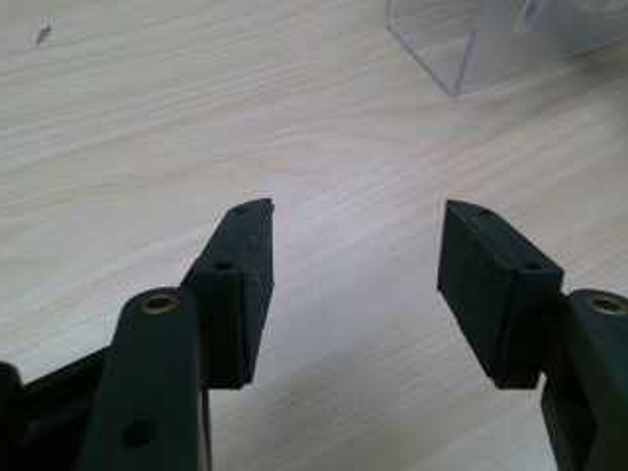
* **depth at the point at 558,179:** 17cm
* **lens-to-point at 422,424 distance:** 12cm
* **the point at 116,232 z-depth:** 16cm
* **point-to-point distance the point at 216,73–the point at 558,179:** 16cm
* **depth to the point at 195,142:** 19cm
